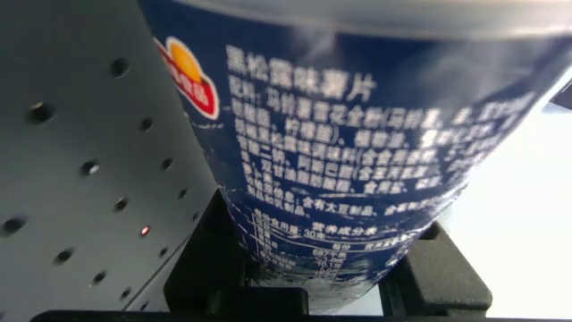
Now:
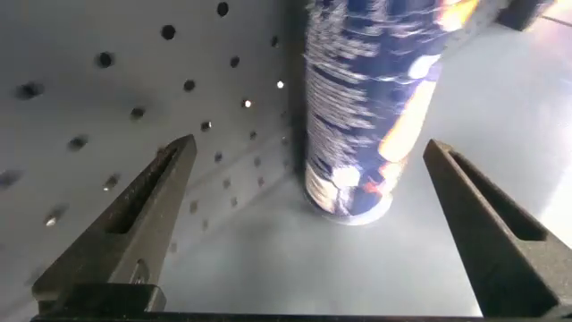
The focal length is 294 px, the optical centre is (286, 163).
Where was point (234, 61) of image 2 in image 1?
[120, 207]
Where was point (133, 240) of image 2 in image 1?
on the gripper
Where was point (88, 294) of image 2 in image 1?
on the gripper
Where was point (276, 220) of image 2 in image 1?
out of view
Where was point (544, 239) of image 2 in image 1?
on the gripper
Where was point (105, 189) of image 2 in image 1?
out of view
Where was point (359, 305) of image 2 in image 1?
out of view
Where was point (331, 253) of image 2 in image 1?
out of view
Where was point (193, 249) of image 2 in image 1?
out of view
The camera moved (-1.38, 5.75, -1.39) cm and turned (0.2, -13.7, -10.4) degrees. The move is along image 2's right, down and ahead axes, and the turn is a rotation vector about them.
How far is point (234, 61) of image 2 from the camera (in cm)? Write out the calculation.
In image 1: (120, 207)
Lens distortion: small
Corrected for the turn = (120, 207) rotated by (-0.2, 13.7, 10.4) degrees = (198, 182)
Shift in y = 182 - 61 = 121 px
Pixels from centre = 182 - 163 = 19 px
Depth = (focal length × move down - pixels from centre × move ahead) / shift = (294 × 5.75 - 19 × (-1.39)) / 121 = (1690.5 - (-26.41)) / 121 = 1716.91 / 121 = 14.2 cm
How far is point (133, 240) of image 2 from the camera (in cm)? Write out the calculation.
In image 1: it moves with the camera, so can't triangulate
Depth ≈ 7.8 cm
